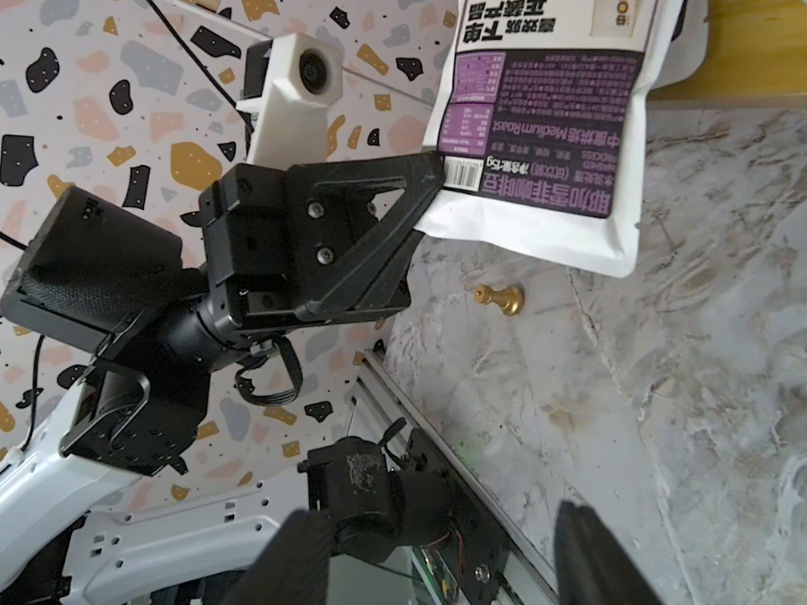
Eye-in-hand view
gripper tip distance to the small brass knob at <498, 297> = 16.8 inches.
